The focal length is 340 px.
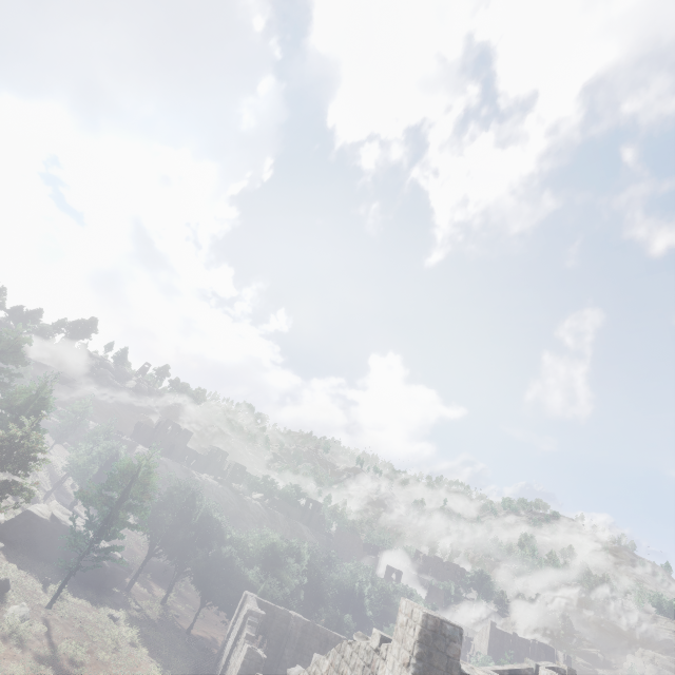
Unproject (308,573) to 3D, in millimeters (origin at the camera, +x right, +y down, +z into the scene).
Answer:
(-4152, 33743, 48312)

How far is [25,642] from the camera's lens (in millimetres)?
19938

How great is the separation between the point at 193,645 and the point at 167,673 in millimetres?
10172

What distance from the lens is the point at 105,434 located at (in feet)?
189

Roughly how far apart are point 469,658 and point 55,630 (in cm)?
9228

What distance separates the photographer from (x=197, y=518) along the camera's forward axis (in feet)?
135

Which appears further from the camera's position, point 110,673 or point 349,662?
point 110,673

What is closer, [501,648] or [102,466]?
[102,466]

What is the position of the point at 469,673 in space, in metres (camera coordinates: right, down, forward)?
(3.68, 9.33, 9.38)

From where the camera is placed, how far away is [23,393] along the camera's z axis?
28812mm

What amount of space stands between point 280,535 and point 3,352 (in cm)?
3805

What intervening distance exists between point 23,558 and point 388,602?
61883 millimetres

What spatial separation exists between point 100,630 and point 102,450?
2761 centimetres

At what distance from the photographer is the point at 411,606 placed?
31.7 ft

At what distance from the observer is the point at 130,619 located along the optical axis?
2994 cm

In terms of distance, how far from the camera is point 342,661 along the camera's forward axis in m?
12.2

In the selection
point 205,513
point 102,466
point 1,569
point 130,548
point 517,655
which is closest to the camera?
point 1,569

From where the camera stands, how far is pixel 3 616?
2053 cm

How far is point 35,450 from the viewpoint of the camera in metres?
20.2

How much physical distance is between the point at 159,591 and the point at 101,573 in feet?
54.7

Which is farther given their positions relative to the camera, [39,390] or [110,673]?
[39,390]

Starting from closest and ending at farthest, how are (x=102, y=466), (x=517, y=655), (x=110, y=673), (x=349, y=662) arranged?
(x=349, y=662), (x=110, y=673), (x=102, y=466), (x=517, y=655)

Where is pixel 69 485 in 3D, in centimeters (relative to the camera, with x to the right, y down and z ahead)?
(-4720, 2606, 5934)
